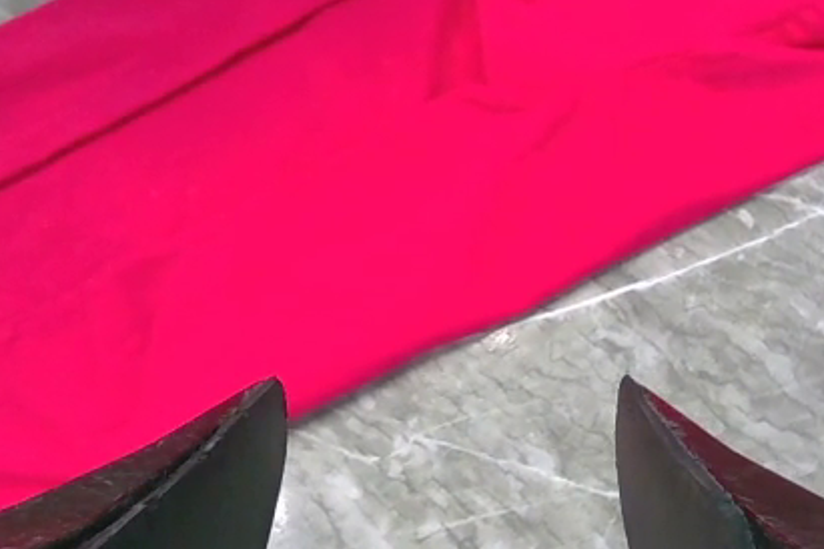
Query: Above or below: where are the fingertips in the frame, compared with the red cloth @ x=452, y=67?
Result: below
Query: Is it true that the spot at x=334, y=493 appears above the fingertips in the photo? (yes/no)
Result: no
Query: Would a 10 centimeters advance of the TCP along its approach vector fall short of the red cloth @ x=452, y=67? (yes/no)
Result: yes
